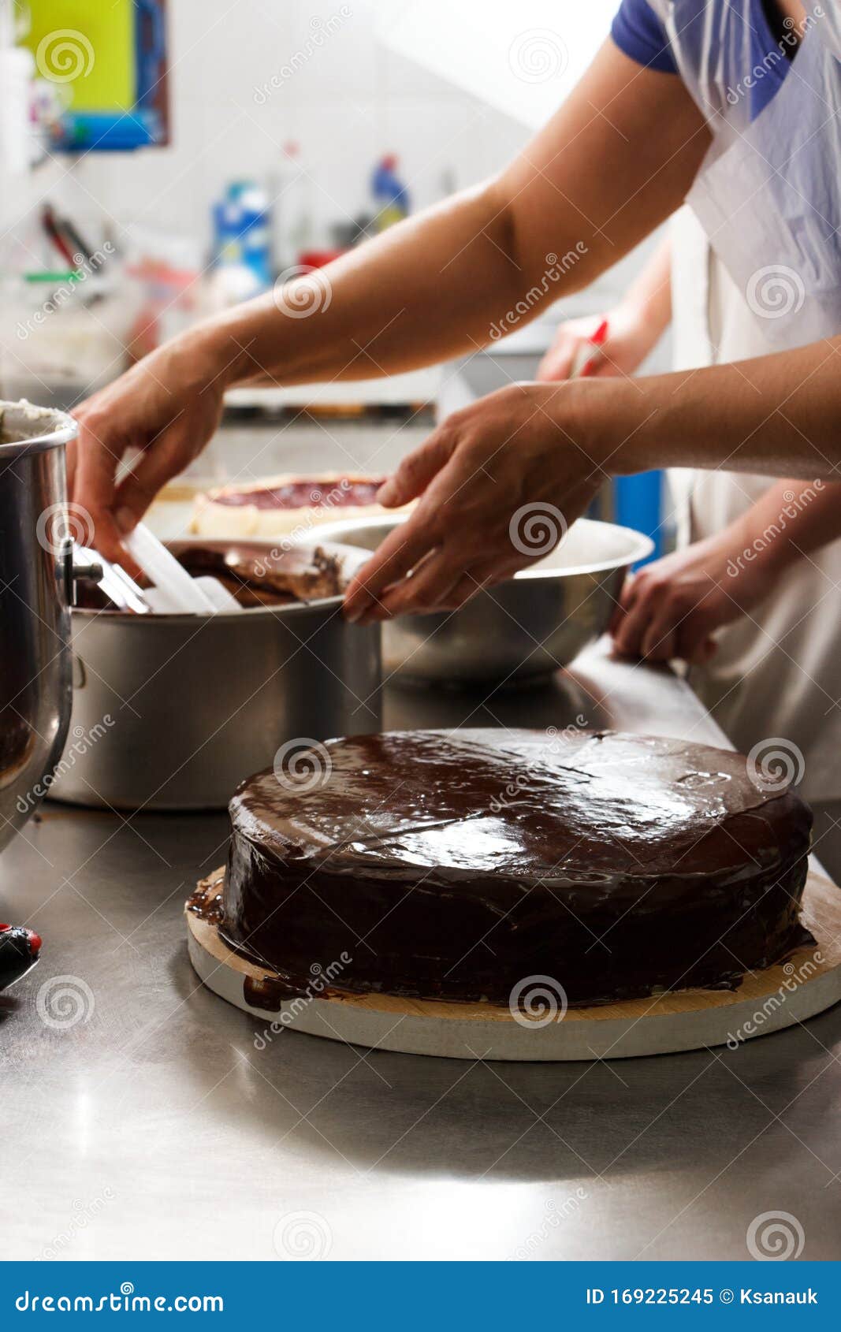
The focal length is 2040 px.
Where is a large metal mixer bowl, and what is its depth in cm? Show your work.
Pixel: (511, 610)
Edge pixels: (383, 637), (652, 549)
Size in pixels = sqrt((652 - 383)^2 + (637 - 549)^2) = 283 px
Real size: about 16.9 cm
Distance from the camera = focal length * real size / size in pixels = 2040 * 16.9 / 283 = 121.8 cm
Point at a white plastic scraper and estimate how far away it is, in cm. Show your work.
Pixel: (175, 579)
Edge pixels: (123, 538), (241, 609)
Size in pixels = sqrt((241 - 123)^2 + (609 - 538)^2) = 138 px
Real size: about 7.2 cm
Distance from the camera = focal length * real size / size in pixels = 2040 * 7.2 / 138 = 106.4 cm
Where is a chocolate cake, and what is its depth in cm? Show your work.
Pixel: (513, 866)
Edge pixels: (229, 862), (805, 866)
Size in pixels = sqrt((805 - 229)^2 + (866 - 862)^2) = 576 px
Real size: about 24.4 cm
Distance from the camera = focal length * real size / size in pixels = 2040 * 24.4 / 576 = 86.4 cm
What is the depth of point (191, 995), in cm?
87.8
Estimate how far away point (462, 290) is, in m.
1.23
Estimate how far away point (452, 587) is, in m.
1.05
